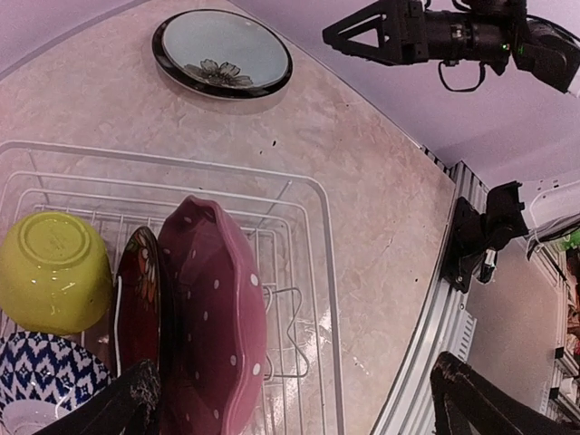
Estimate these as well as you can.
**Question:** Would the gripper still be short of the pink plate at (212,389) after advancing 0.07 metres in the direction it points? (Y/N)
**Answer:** N

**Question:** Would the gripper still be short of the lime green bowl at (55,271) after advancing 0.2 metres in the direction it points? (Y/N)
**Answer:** N

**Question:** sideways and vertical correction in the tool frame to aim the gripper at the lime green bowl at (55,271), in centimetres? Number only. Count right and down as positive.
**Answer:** (-16.6, 2.6)

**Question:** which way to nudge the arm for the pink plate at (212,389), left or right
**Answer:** left

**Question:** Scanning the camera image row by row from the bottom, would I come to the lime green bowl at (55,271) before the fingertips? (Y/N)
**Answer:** N

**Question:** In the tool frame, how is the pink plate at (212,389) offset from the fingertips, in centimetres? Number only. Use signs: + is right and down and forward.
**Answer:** (-4.1, 5.4, 2.9)

